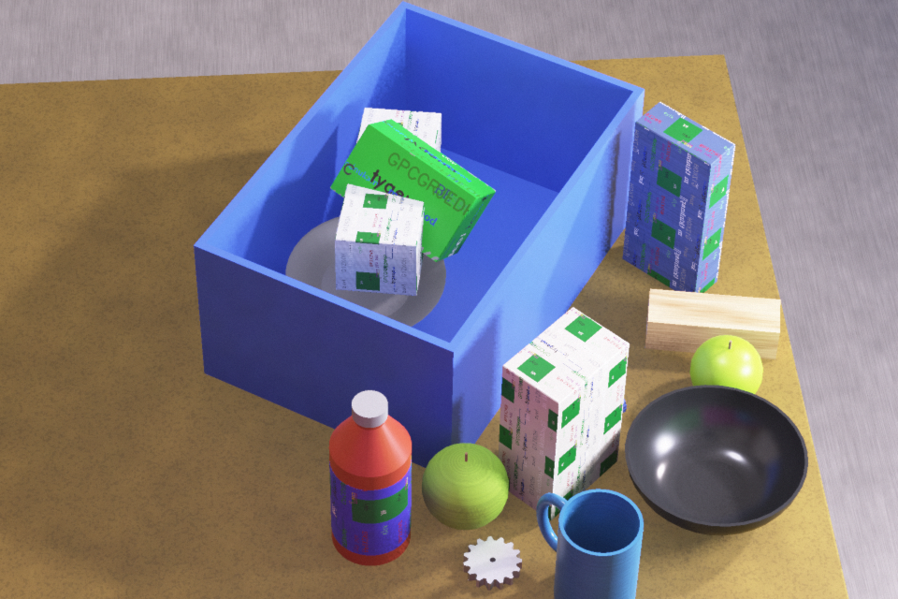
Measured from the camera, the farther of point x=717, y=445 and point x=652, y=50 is point x=652, y=50.
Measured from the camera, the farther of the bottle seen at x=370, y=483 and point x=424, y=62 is point x=424, y=62.
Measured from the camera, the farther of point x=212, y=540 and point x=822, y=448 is point x=822, y=448.
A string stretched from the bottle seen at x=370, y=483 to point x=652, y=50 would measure 162 cm.
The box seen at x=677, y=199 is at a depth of 236 cm.
